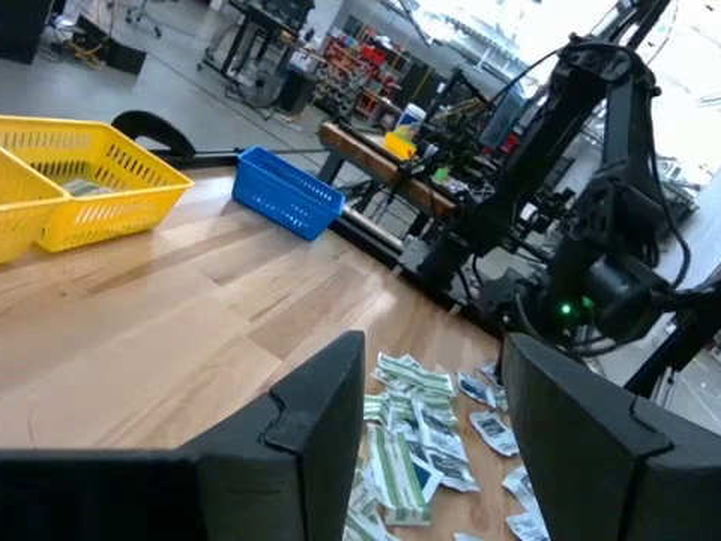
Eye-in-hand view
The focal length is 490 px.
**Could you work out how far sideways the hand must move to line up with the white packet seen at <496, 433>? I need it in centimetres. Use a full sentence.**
Taken left-right from the claw, the white packet seen at <496, 433> is located 9.7 cm right.

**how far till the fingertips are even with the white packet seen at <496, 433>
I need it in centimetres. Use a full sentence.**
Along where the gripper points, the separation between its tips and the white packet seen at <496, 433> is 31.5 cm.

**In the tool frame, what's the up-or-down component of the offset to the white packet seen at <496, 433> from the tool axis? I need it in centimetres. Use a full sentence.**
In the wrist view, the vertical jog that puts the tool tip in line with the white packet seen at <496, 433> is 26.6 cm down.

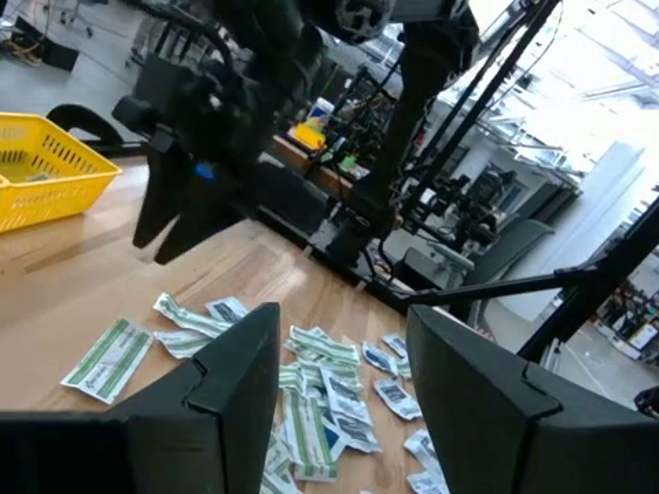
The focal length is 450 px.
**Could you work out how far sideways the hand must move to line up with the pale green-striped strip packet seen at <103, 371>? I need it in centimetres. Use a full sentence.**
Taken left-right from the claw, the pale green-striped strip packet seen at <103, 371> is located 14.9 cm left.

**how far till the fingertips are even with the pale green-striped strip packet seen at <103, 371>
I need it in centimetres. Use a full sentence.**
Along where the gripper points, the separation between its tips and the pale green-striped strip packet seen at <103, 371> is 16.3 cm.

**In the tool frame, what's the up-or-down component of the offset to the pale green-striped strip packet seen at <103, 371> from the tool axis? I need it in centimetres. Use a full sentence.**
In the wrist view, the vertical jog that puts the tool tip in line with the pale green-striped strip packet seen at <103, 371> is 12.7 cm down.

